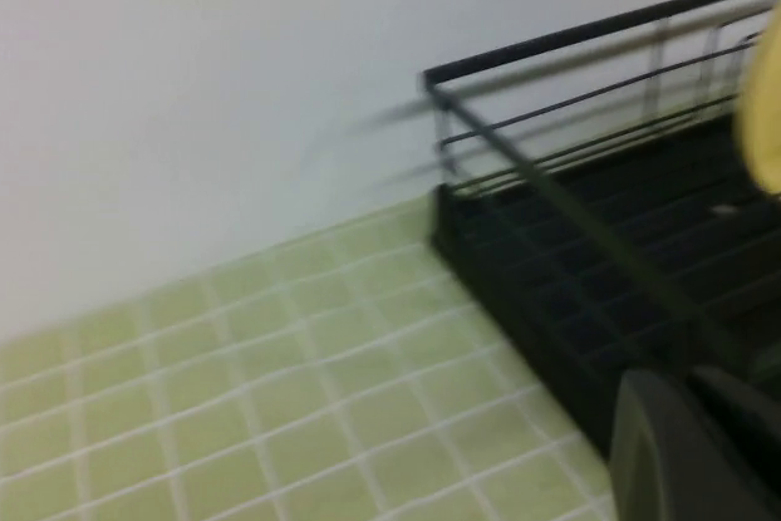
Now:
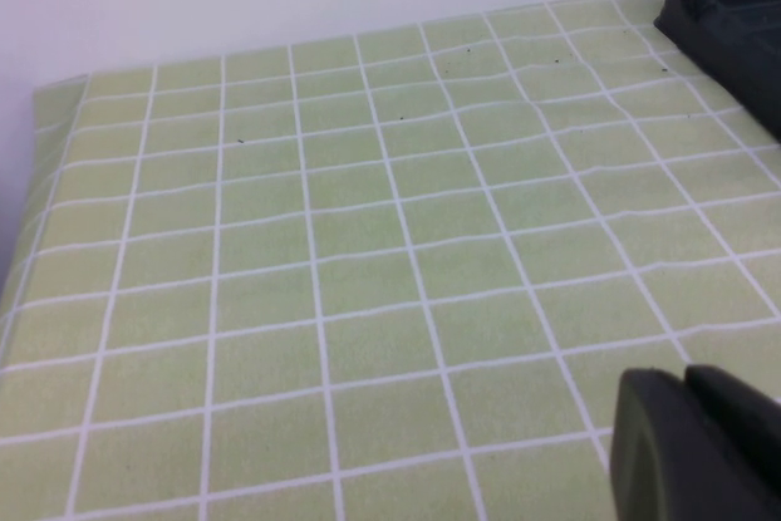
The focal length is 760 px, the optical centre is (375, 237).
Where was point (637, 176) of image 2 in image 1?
[418, 449]
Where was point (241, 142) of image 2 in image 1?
[16, 474]
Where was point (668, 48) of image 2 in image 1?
[441, 270]
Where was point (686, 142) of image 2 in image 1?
[459, 394]
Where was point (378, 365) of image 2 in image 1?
out of view
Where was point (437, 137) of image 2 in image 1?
[225, 427]
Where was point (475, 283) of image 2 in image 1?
out of view
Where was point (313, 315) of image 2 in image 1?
out of view
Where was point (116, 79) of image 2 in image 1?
out of view
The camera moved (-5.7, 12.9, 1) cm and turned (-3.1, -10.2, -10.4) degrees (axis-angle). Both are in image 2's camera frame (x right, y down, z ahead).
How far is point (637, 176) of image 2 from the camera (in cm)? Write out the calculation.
Match in image 1: (418, 449)
Lens distortion: small
Corrected for the turn = (418, 449) rotated by (3.1, 10.2, 10.4) degrees = (518, 426)
Shift in y = 426 - 176 = 250 px
Pixels from centre = 426 - 237 = 189 px
Depth = (focal length * move down - pixels from centre * move ahead) / shift = (760 * 12.9 - 189 * 1) / 250 = (9804 - 189) / 250 = 9615 / 250 = 38.5 cm
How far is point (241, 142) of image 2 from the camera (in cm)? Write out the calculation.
Match in image 1: (16, 474)
Lens distortion: small
Corrected for the turn = (16, 474) rotated by (3.1, 10.2, 10.4) degrees = (143, 364)
Shift in y = 364 - 142 = 222 px
Pixels from centre = 364 - 237 = 127 px
Depth = (focal length * move down - pixels from centre * move ahead) / shift = (760 * 12.9 - 127 * 1) / 222 = (9804 - 127) / 222 = 9677 / 222 = 43.6 cm
